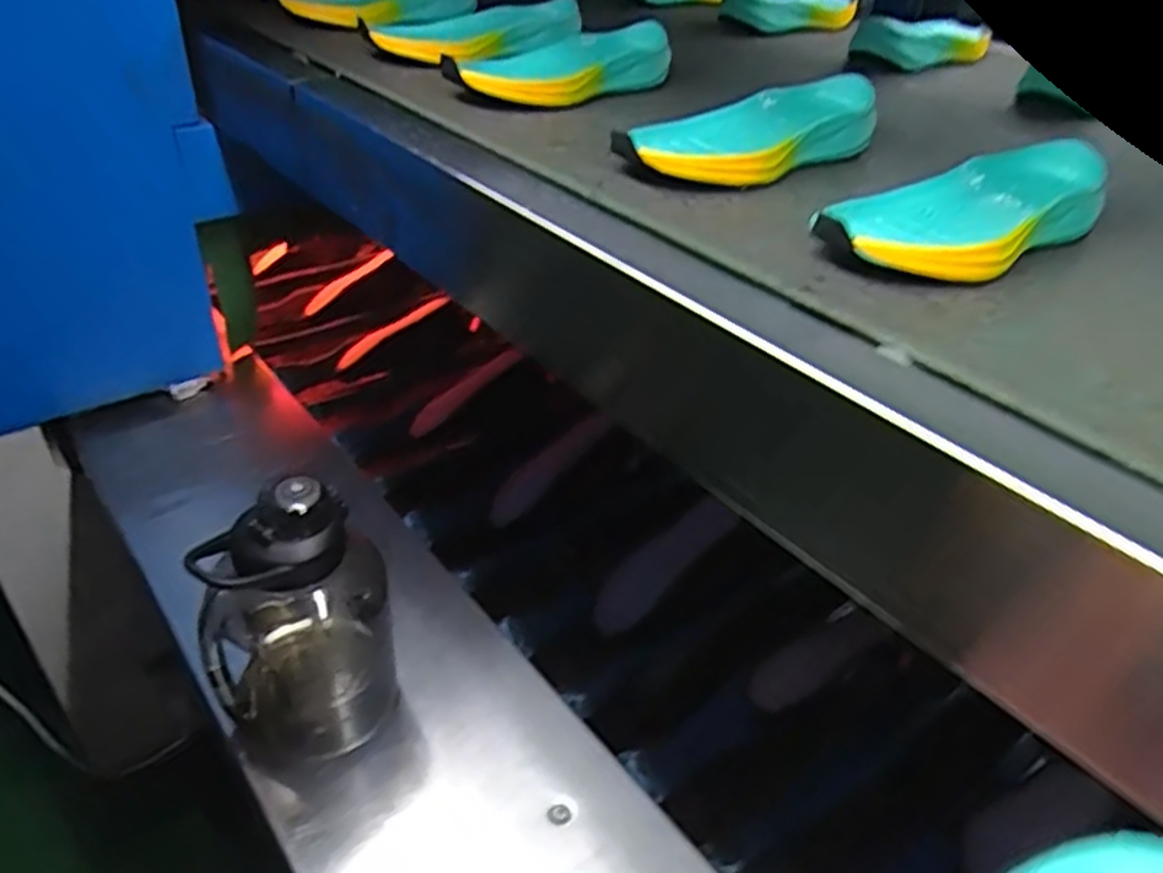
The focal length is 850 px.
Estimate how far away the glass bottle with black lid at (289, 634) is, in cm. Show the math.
Endpoints: (300, 474), (301, 759)
Physical size ≈ 21.3 cm
Size in the image = √((301 − 300)² + (759 − 474)²) = 285 px
Depth = focal length × physical size / size in the image = 850 × 21.3 / 285 = 63.5 cm
